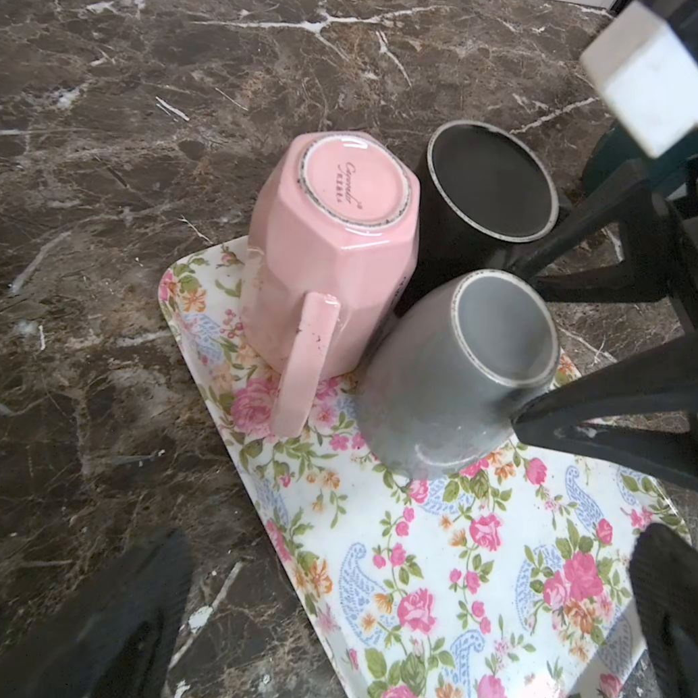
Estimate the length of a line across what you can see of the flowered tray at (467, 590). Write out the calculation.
True span ≈ 24.5 cm
Opposite edges: (214, 423), (636, 665)
Apparent span = √((636 - 214)² + (665 - 423)²) = 486 px
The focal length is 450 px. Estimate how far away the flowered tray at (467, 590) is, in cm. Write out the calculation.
Distance from the camera = focal length × true span / apparent span = 450 × 24.5 / 486 = 22.7 cm
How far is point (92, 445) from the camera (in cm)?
21.1
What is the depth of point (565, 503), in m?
0.277
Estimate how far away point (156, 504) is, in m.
0.209
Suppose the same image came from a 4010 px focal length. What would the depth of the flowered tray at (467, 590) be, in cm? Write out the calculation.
Distance from the camera = focal length × true span / apparent span = 4010 × 24.5 / 486 = 202.2 cm
